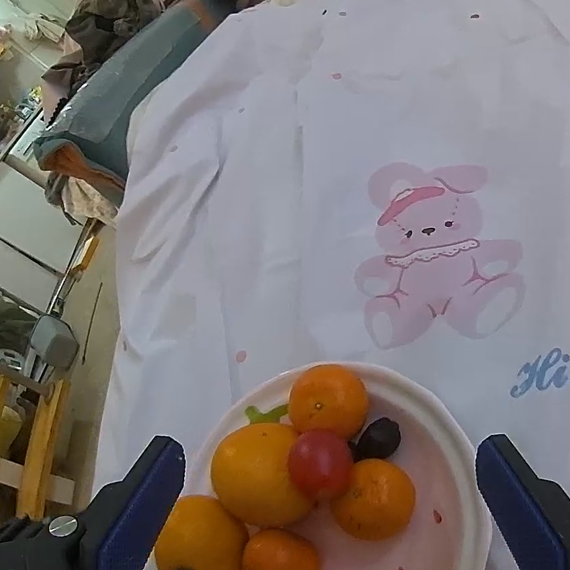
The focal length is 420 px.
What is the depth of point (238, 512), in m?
0.209
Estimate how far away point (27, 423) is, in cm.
150.7
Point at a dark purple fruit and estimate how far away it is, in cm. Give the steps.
Position in the image: (381, 438)
Opposite edges: (358, 439), (400, 438)
Span in pixels = √((400 - 358)² + (439 - 438)²) = 42 px
Physical span ≈ 2.3 cm
Distance = focal length × physical span / span in pixels = 420 × 2.3 / 42 = 23.0 cm
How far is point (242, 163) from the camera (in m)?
0.424
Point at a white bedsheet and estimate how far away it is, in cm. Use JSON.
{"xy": [269, 214], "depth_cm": 35.6}
